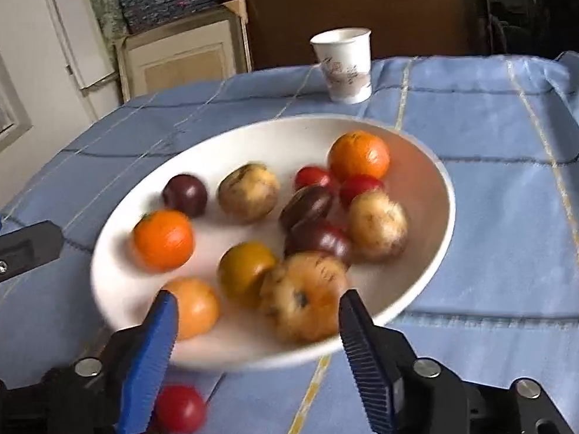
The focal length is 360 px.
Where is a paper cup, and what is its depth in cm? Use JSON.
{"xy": [344, 53], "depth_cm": 39.4}
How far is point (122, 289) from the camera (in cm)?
23.5
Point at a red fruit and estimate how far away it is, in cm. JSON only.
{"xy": [180, 406], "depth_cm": 15.6}
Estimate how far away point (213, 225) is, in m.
0.292
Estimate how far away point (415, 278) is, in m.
0.168
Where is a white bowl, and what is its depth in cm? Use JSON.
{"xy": [243, 343], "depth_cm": 19.1}
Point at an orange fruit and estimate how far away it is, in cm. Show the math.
Location: (164, 241)
Edges: (154, 212), (173, 269)
Span in pixels = √((173 − 154)² + (269 − 212)²) = 60 px
Physical span ≈ 4.2 cm
Depth = focal length × physical span ÷ span in pixels = 360 × 4.2 ÷ 60 = 25.2 cm
